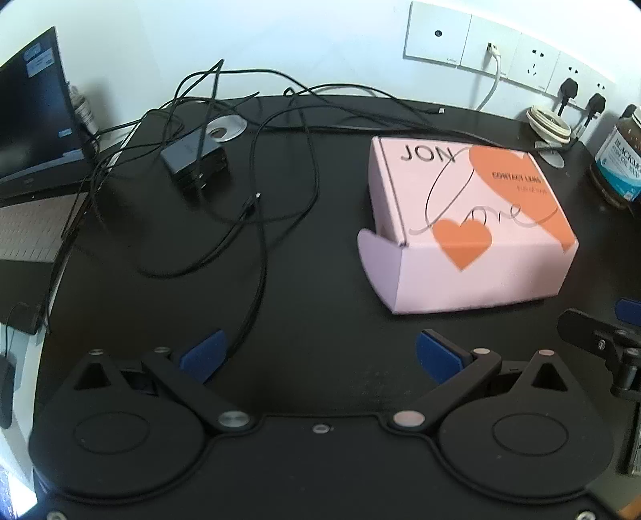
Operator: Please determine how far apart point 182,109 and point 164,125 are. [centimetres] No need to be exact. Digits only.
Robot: 4
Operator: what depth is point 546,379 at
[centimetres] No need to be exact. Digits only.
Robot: 7
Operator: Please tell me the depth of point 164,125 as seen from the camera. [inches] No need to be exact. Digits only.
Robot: 14
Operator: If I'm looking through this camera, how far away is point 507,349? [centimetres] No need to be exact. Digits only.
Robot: 21
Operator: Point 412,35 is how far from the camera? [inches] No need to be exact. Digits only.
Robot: 12
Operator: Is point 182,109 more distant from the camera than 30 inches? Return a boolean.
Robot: false
